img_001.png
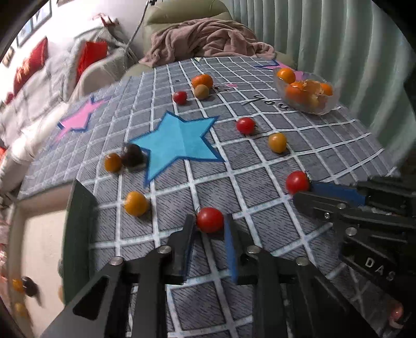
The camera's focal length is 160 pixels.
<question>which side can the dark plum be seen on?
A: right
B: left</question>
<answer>B</answer>
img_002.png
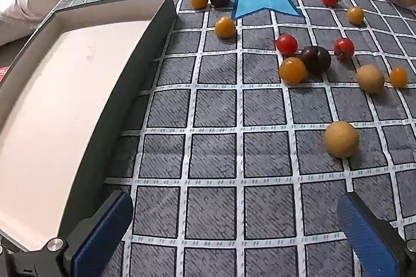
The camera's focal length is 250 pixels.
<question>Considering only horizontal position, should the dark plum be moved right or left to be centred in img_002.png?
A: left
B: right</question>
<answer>A</answer>
